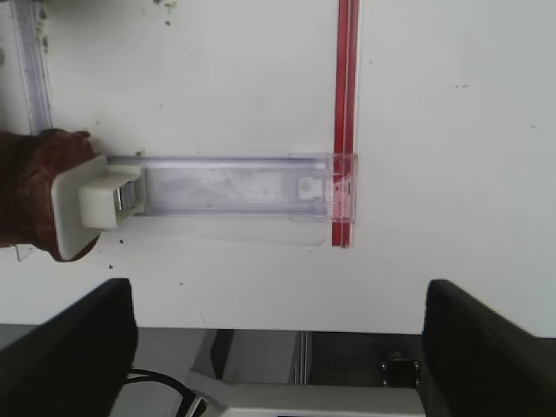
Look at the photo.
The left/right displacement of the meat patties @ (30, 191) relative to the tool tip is 10.5 centimeters left.
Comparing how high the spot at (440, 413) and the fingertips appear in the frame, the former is lower.
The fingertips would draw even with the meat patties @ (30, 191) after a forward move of 7.1 centimeters.
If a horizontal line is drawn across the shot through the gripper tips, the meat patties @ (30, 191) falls above it.
